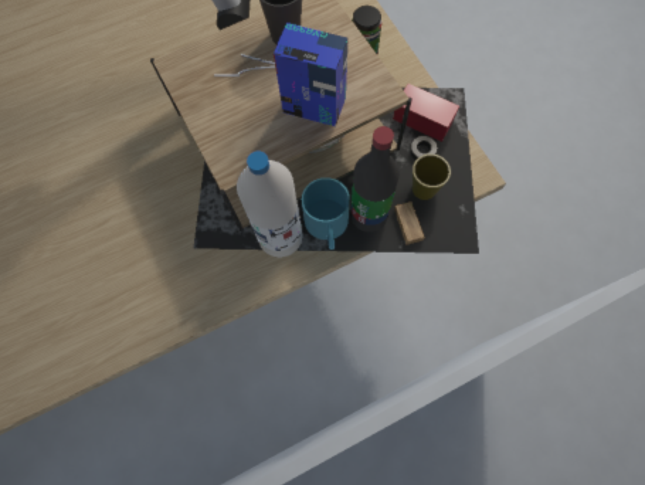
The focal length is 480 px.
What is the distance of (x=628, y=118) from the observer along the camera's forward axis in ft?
6.196

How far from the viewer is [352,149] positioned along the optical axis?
1.016 meters

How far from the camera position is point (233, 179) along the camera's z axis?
81.5 cm

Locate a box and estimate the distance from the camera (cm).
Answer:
(312, 73), 72.5 cm

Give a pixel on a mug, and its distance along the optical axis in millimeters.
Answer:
(326, 206), 983 millimeters

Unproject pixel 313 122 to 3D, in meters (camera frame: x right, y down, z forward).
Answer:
(-0.015, -0.211, 0.848)

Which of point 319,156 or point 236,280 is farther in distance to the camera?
point 319,156

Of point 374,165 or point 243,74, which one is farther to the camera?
point 243,74

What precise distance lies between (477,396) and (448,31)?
1.476m

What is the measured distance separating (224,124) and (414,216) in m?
0.402

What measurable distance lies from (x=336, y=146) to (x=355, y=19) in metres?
0.260

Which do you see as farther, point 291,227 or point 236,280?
point 236,280

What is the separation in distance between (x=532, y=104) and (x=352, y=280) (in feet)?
3.377

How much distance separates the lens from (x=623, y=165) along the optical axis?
5.979ft

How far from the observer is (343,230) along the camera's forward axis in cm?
96.1

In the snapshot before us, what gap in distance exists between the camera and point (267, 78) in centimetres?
88.1

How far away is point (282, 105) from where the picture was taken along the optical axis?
2.735ft

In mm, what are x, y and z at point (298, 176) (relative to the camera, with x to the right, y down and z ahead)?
(-50, -137, 998)

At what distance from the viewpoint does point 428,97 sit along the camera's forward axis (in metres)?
1.001

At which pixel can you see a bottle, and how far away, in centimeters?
[271,204], 72.8 centimeters
